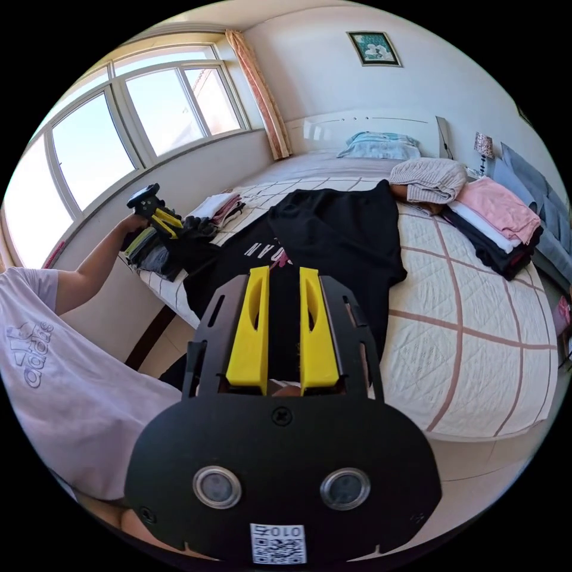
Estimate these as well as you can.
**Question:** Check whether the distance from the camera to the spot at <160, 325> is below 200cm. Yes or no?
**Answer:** yes

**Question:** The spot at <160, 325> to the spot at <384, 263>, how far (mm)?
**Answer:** ~1769mm

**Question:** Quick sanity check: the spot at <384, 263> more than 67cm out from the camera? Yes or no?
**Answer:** no

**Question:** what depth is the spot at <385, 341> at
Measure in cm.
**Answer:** ~24.0cm

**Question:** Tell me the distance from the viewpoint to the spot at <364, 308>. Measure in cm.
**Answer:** ~28.3cm

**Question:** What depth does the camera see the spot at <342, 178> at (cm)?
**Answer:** ~82.9cm

